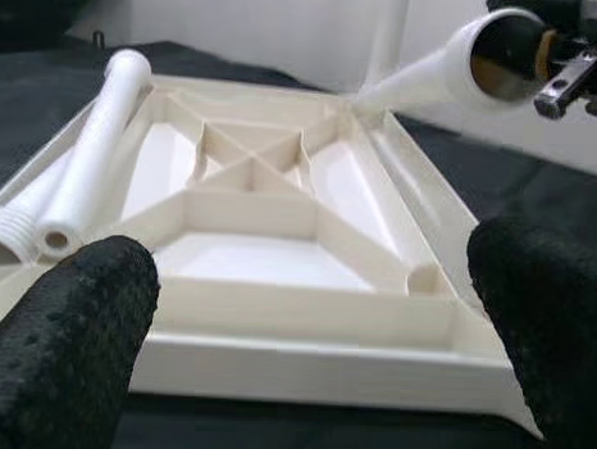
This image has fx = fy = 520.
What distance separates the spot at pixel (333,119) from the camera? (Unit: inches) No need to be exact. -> About 22 in from the camera.
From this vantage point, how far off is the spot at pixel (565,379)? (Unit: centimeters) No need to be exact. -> I'd estimate 8 cm.
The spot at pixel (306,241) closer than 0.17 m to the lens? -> No.
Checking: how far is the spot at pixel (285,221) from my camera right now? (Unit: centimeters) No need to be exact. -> It's about 36 cm away.
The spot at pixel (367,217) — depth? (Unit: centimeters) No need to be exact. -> It's about 39 cm away.
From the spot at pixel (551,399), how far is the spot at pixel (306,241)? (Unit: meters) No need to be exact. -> ~0.28 m
